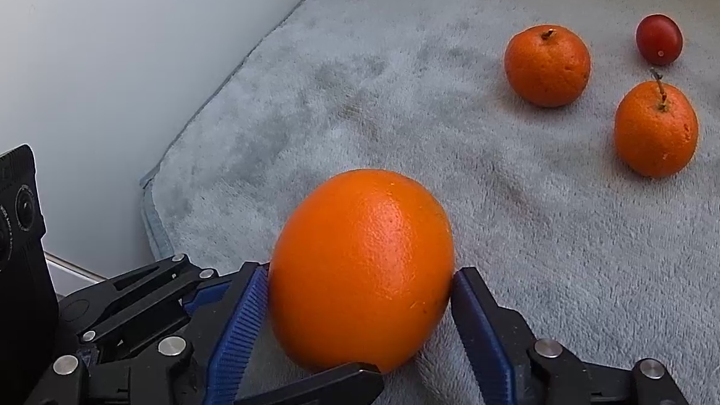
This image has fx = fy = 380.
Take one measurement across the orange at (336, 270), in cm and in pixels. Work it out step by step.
True span: about 6.0 cm
Endpoints: (269, 269), (454, 272)
Span in pixels = sqrt((454 - 269)^2 + (272 - 269)^2) = 185 px
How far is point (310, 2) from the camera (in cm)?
31.1
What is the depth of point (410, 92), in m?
0.196
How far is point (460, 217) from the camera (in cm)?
15.1
